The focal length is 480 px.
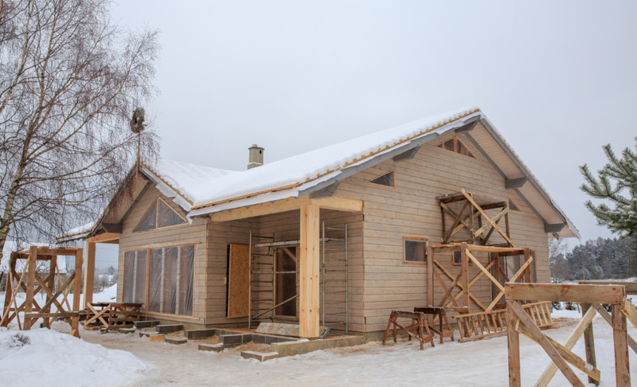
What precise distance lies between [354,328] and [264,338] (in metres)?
1.83

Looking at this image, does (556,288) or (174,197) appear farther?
(174,197)

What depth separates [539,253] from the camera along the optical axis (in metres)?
14.9

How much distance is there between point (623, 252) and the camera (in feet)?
158

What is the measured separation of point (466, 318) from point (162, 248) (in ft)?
26.8

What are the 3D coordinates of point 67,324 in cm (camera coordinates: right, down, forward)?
(-758, 395, 1455)

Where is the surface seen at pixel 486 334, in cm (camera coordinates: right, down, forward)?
(361, 301, 1034)

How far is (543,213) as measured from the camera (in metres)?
15.1

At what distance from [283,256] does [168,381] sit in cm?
563

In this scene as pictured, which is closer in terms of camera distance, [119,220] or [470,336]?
[470,336]

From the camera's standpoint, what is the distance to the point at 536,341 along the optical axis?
15.0 ft

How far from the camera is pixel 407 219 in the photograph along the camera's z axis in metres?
11.1

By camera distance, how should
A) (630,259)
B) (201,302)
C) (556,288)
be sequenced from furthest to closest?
(630,259) > (201,302) > (556,288)

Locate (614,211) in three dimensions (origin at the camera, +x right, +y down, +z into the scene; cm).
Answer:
(619, 38, 1010)

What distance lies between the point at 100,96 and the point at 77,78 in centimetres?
50

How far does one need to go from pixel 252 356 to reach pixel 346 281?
269 centimetres

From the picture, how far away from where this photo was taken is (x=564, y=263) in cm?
5622

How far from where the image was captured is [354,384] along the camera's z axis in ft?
20.1

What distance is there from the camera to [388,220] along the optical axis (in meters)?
10.6

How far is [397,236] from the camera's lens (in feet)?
35.3

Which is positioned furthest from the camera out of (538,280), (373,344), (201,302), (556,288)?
(538,280)

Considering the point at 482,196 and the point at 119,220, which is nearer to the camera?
the point at 482,196

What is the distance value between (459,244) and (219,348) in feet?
18.1
